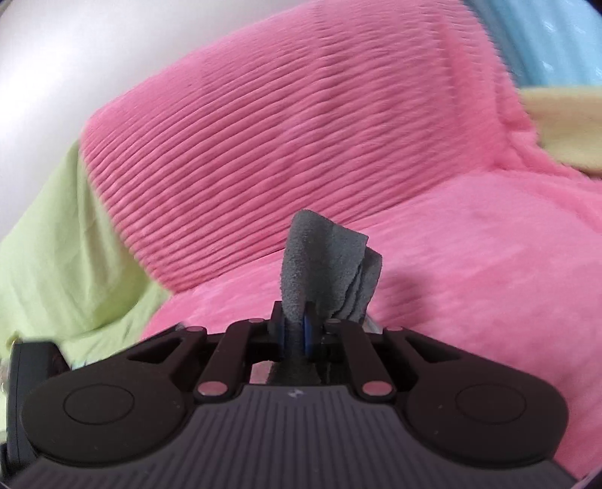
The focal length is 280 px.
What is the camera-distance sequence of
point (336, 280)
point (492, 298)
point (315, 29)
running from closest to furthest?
1. point (336, 280)
2. point (492, 298)
3. point (315, 29)

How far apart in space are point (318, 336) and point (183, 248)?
1.506ft

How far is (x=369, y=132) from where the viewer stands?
0.427 metres

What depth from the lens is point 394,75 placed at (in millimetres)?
397

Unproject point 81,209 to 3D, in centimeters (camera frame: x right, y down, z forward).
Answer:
(-48.8, -7.2, 50.6)

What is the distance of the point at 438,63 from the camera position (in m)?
0.386

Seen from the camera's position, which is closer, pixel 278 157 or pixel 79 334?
pixel 278 157

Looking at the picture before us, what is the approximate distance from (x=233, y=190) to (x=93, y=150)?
315 mm

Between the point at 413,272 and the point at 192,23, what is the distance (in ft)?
2.441

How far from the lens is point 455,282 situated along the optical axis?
256mm

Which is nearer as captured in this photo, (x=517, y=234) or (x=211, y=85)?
(x=517, y=234)

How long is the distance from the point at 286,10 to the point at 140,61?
41.4cm

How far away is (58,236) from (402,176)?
79.9cm

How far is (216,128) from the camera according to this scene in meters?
0.419

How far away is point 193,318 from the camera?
42.8 cm

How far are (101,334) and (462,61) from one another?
1.025m

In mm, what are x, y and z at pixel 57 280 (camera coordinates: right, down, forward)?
(-656, 109, 565)

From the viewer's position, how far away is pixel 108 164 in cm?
44.1

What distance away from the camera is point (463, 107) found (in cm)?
41.1

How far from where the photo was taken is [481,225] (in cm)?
31.7

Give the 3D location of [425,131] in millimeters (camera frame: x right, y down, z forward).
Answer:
(228, -192, 428)

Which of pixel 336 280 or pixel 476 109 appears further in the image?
pixel 476 109

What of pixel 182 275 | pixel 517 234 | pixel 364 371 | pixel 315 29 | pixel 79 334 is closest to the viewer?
pixel 364 371
